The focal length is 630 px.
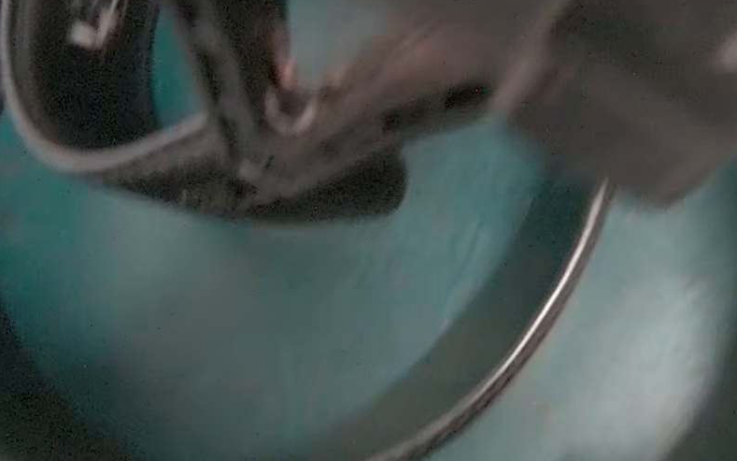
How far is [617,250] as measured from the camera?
14.6cm

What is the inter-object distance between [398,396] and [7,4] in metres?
0.109

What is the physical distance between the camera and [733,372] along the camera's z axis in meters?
0.130

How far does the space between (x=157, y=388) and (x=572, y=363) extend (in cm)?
9.9

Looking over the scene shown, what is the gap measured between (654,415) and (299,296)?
0.091 metres

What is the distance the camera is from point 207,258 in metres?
0.176

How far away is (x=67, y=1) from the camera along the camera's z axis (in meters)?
0.165

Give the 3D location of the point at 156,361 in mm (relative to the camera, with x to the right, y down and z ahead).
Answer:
(-48, 30, 173)

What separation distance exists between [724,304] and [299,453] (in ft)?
0.350

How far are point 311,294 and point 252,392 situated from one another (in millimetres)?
25

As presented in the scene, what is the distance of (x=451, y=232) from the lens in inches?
6.27

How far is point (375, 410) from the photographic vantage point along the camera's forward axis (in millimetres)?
154

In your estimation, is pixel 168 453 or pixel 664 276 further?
pixel 168 453

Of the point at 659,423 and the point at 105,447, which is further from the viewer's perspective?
the point at 105,447

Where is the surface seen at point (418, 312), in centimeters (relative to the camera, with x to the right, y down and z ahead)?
(1.3, 1.9, 15.7)

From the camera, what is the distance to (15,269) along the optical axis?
18.9 cm

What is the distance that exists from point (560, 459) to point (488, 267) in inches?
1.83

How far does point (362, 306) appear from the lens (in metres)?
0.161

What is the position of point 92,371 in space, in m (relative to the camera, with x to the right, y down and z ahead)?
(-0.062, 0.032, 0.176)

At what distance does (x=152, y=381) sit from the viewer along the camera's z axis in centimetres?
17.2
